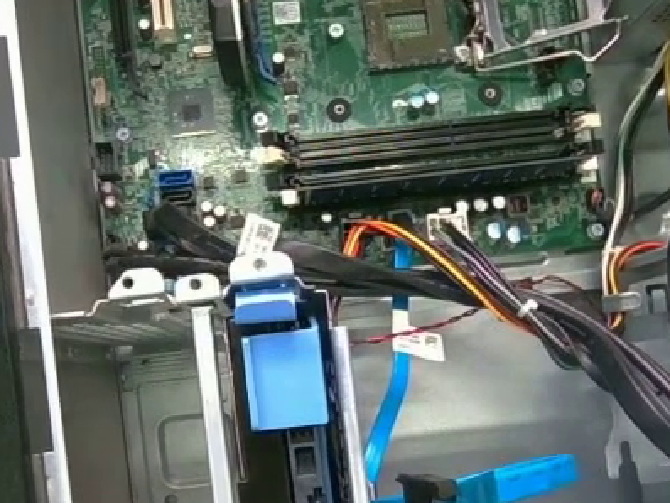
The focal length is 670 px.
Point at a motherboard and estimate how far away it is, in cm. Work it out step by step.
Location: (416, 43)
Edges: (88, 97), (589, 97)
Span in the image = 589 - 88 = 501 px
Physical span ≈ 24.4 cm
Distance = focal length · physical span / span in the image = 670 · 24.4 / 501 = 32.6 cm
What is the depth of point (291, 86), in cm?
32.2
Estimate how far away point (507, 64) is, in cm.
32.1
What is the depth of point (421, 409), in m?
0.341
